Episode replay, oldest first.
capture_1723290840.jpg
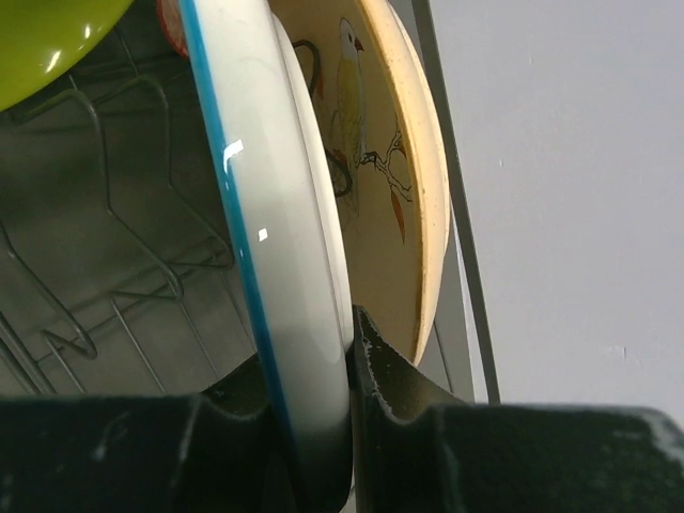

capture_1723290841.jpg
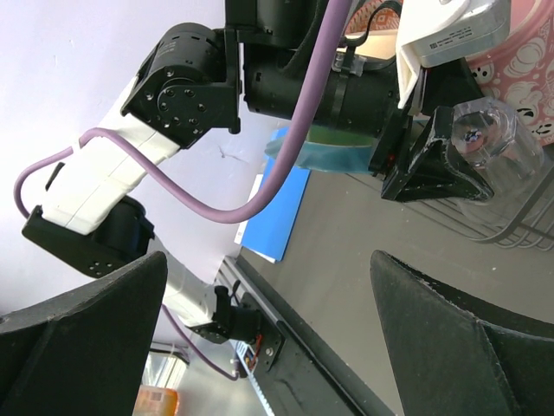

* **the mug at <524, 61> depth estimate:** 9.9 in
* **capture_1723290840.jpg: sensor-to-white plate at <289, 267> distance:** 2.8 in
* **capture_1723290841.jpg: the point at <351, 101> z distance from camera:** 9.4 in
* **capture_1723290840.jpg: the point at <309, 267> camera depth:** 2.9 in
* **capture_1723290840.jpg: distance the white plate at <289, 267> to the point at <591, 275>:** 17.4 in
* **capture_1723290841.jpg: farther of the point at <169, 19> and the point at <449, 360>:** The point at <169, 19>
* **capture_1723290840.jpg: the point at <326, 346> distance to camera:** 3.0 in
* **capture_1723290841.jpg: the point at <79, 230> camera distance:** 13.9 in
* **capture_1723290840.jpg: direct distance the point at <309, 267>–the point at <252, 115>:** 1.0 in
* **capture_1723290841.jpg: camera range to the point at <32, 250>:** 30.2 in
